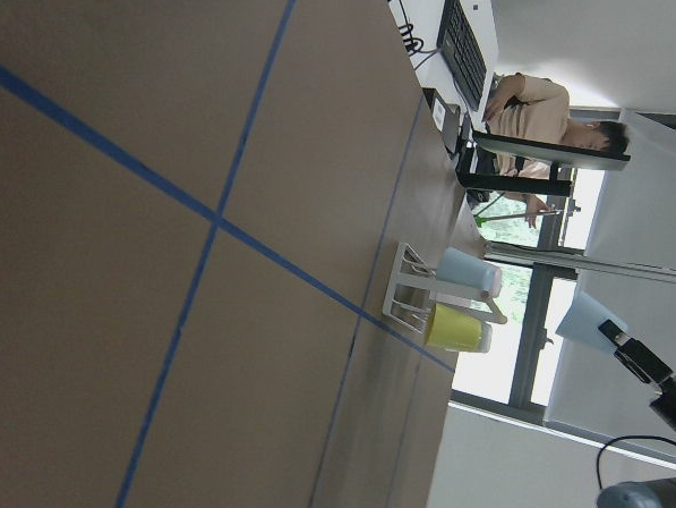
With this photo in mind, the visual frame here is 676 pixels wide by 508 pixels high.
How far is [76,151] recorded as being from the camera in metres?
0.36

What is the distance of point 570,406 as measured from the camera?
2.53 metres

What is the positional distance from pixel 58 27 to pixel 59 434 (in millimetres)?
275

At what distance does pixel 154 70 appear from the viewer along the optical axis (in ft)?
1.32

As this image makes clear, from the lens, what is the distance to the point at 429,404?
1.33 metres

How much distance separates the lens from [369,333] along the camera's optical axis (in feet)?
2.91

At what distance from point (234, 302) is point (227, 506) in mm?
234

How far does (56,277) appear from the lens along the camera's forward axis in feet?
1.17

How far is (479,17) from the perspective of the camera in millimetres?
1527

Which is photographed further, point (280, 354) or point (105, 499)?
point (280, 354)

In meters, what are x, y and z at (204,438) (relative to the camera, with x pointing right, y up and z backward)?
(-0.134, -0.185, -0.530)

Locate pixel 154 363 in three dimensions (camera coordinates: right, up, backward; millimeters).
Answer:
(-156, -93, -451)

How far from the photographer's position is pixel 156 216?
1.403 feet

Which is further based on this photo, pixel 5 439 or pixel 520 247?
pixel 520 247

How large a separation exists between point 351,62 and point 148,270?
1.296 feet

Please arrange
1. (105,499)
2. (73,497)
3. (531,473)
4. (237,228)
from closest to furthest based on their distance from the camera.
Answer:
1. (73,497)
2. (105,499)
3. (237,228)
4. (531,473)

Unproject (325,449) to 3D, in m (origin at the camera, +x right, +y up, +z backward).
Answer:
(-0.019, -0.296, -0.797)

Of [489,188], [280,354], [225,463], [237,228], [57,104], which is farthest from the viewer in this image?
[489,188]

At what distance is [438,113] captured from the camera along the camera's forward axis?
1139 mm

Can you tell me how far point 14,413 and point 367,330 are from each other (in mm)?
589

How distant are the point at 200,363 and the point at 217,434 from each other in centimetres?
9.3

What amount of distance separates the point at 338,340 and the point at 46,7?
56.0 centimetres

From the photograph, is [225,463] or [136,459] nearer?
[136,459]
